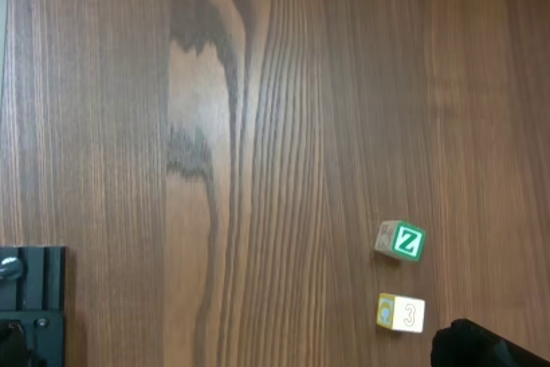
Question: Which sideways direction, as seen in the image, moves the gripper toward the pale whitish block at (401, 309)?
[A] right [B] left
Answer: A

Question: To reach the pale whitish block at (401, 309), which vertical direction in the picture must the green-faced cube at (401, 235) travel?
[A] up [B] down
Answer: B

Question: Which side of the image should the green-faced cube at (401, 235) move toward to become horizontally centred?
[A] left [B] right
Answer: A

